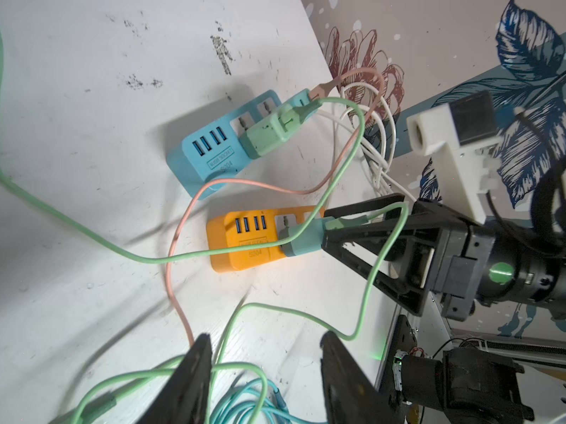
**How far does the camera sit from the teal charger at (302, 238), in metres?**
0.222

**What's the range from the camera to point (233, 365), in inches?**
7.8

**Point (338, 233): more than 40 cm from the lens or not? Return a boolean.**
false

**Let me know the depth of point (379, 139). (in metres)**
0.575

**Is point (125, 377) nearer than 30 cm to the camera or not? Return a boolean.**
true

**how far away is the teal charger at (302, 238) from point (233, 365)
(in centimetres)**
11.6

